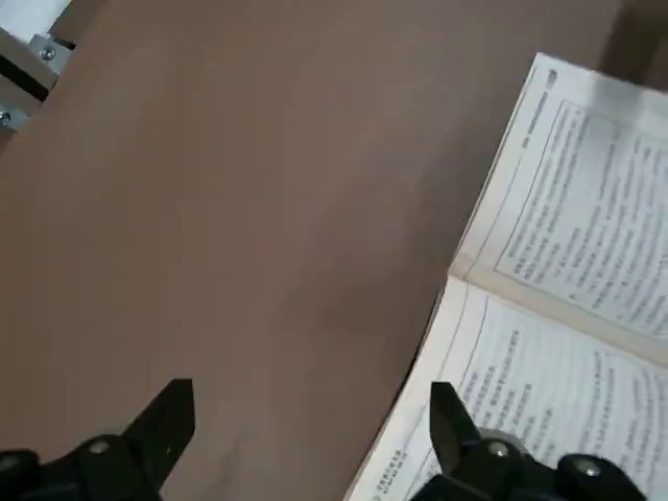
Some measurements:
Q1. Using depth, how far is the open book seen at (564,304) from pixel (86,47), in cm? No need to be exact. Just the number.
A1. 39

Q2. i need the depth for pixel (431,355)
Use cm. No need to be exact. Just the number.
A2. 21

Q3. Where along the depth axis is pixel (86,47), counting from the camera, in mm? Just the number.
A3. 312

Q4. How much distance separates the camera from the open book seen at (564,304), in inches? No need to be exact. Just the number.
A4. 9

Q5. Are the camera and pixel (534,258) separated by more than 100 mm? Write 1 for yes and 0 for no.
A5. 1

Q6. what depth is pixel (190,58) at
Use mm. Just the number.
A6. 303

